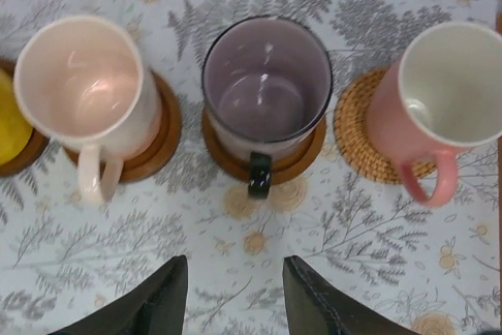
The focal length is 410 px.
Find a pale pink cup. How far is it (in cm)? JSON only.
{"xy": [450, 97], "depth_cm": 31.6}
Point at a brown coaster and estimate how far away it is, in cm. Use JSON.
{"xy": [365, 159], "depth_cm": 35.5}
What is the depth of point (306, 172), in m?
0.360
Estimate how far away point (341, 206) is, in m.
0.358
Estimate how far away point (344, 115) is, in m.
0.358
